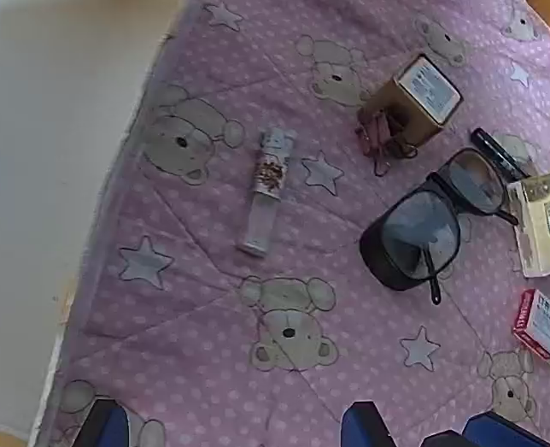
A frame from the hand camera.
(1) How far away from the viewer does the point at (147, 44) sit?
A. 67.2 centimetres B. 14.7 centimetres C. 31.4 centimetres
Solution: C.
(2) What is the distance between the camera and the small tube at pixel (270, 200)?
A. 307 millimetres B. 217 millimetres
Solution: A.
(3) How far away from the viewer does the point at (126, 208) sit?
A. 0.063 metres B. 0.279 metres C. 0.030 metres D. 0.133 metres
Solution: B.
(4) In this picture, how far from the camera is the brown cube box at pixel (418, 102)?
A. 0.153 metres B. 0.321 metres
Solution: B.
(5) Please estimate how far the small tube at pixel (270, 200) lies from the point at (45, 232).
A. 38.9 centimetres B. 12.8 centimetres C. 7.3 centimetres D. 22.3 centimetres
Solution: B.
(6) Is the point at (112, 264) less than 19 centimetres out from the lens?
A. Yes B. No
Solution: B.
